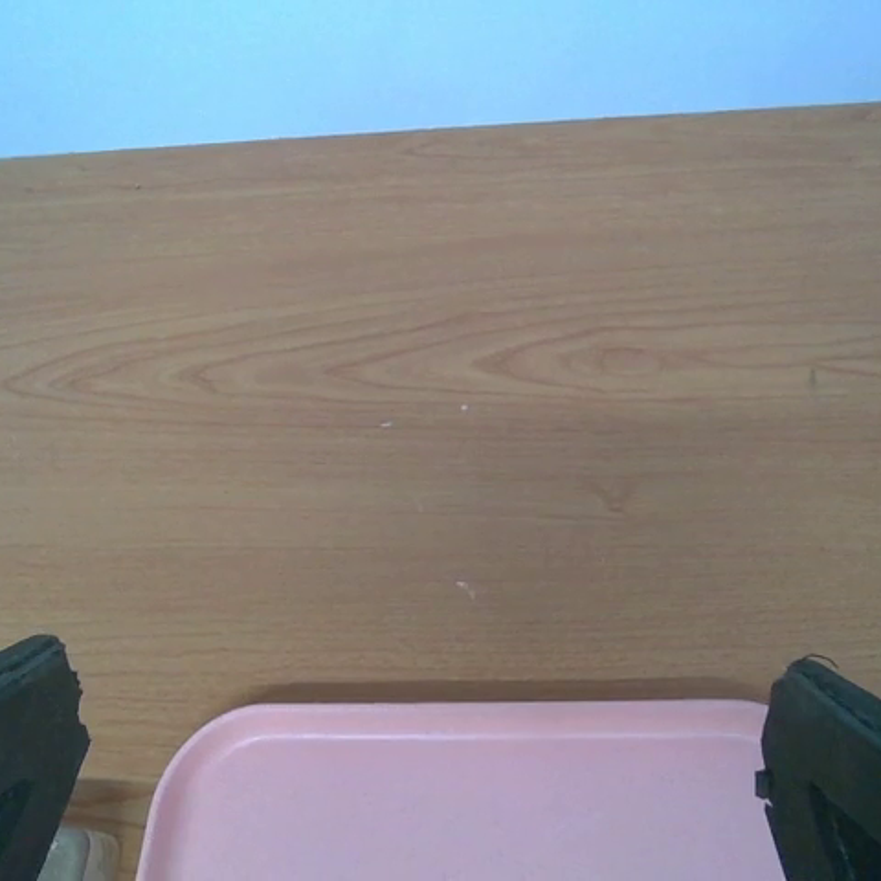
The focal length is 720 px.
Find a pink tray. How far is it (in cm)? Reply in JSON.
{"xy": [331, 790], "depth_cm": 23.6}
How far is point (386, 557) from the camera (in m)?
0.28
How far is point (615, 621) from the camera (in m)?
0.26
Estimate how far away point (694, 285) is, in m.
0.35
